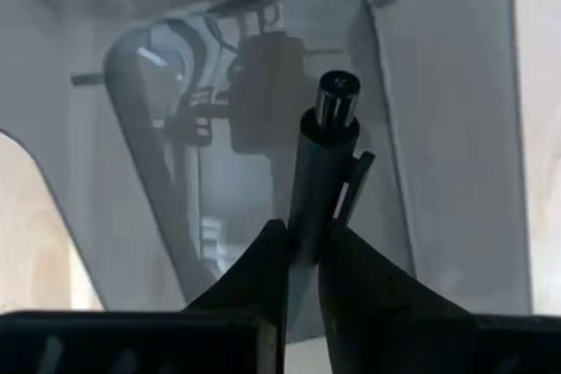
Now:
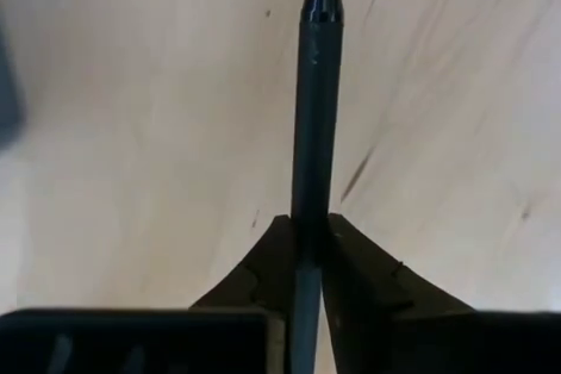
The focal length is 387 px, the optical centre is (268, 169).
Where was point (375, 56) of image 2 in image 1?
out of view
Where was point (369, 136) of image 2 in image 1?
out of view
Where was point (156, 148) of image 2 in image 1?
[529, 284]
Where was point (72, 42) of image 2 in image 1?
[469, 220]
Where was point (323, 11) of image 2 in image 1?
moved
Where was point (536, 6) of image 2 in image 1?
out of view
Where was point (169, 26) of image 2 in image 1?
[549, 193]
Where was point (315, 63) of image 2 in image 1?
moved
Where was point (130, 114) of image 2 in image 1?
[510, 263]
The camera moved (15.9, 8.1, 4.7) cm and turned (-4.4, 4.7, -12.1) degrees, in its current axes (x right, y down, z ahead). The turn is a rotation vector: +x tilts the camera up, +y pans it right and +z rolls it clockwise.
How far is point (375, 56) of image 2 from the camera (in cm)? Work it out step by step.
Same point in image 1: out of view, so can't triangulate
Depth by eye ≈ 15.8 cm
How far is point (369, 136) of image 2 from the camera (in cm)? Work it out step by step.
Same point in image 1: out of view, so can't triangulate
Depth by eye ≈ 17.1 cm
